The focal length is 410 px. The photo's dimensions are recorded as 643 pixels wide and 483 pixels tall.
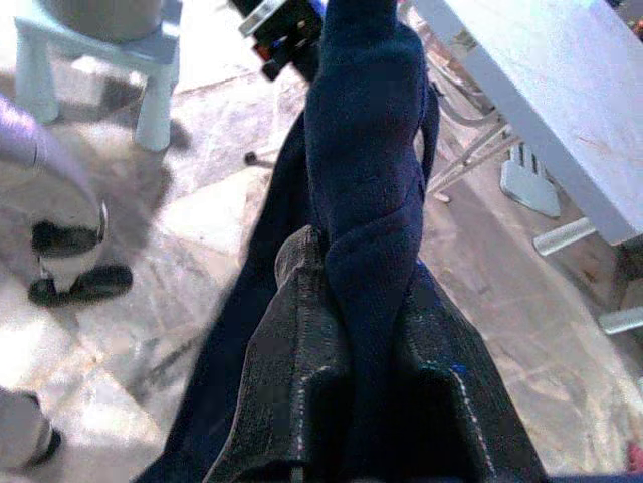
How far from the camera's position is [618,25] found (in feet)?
3.377

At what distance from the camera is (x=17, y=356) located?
0.788 meters

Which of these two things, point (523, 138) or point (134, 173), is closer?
point (523, 138)

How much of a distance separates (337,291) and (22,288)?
0.991 meters

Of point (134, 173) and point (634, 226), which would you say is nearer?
point (634, 226)

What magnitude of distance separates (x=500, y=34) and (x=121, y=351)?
93.0 cm

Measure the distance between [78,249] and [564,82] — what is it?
32.10 inches

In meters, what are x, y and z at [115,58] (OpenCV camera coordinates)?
(-0.432, -0.375, 0.859)

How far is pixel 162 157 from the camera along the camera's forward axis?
107.7 cm

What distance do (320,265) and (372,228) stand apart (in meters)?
0.013

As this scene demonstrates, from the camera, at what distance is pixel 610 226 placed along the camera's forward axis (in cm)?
59.3

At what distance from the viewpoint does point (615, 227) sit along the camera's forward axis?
59.0 centimetres

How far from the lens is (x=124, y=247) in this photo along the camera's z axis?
95.3 cm

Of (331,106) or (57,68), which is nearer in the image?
(331,106)

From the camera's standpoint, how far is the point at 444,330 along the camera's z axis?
0.062m

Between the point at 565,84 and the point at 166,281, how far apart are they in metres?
0.898

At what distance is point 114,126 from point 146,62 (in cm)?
25.5

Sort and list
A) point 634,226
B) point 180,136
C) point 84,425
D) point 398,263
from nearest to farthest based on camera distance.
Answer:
1. point 398,263
2. point 634,226
3. point 84,425
4. point 180,136

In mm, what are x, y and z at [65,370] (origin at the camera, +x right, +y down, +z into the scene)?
(-507, 266, 812)

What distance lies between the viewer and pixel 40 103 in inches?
36.96

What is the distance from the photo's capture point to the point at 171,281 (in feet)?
3.170

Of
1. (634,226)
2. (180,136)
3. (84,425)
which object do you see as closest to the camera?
(634,226)

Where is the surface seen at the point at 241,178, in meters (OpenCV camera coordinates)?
(-0.223, -0.165, 1.158)
